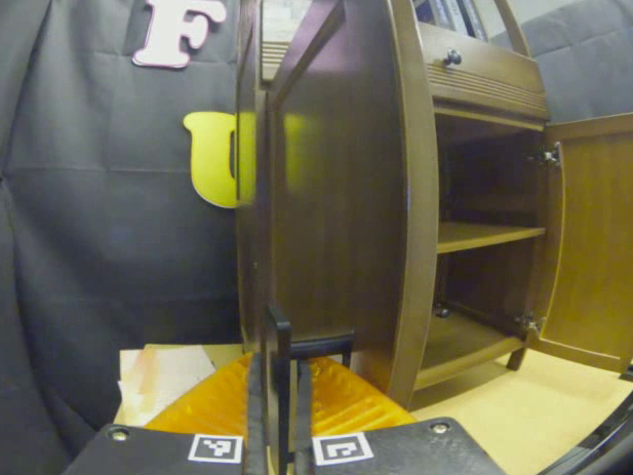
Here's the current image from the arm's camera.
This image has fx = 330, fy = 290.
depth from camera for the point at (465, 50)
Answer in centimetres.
Maybe 43.9 centimetres.

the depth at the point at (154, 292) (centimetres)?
I'd say 79.9 centimetres.

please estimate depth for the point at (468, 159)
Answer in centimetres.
The depth is 79.6 centimetres.

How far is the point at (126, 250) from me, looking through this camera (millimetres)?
About 757 millimetres.

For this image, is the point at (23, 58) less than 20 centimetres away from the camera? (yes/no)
No

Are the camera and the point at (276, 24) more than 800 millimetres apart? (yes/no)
No

